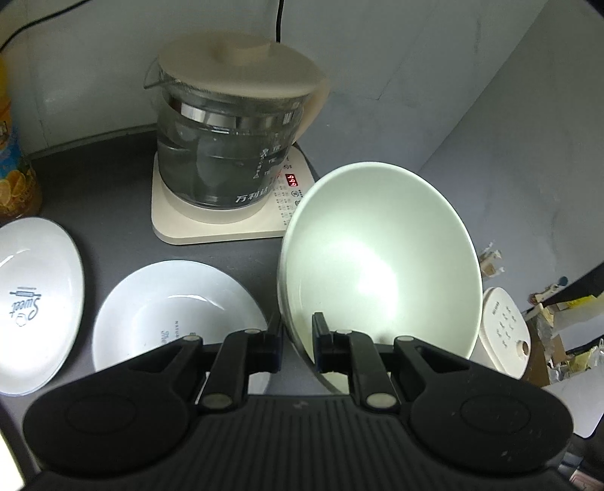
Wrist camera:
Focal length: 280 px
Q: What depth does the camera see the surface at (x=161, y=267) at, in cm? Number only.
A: 25.7
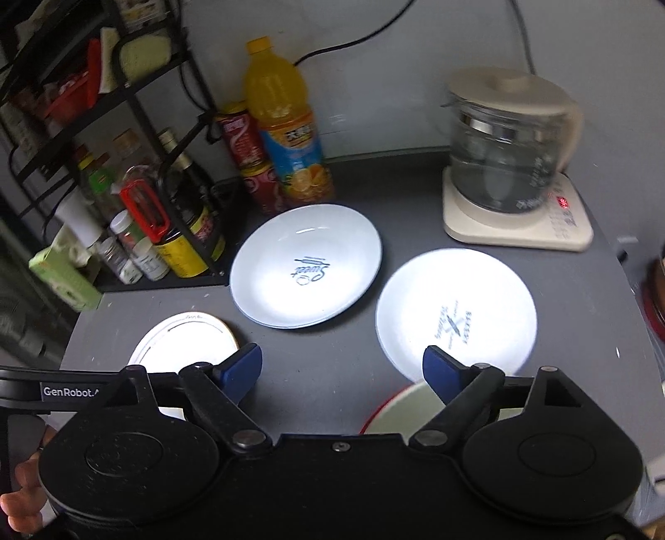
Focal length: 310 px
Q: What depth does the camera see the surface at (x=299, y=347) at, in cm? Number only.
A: 35.3
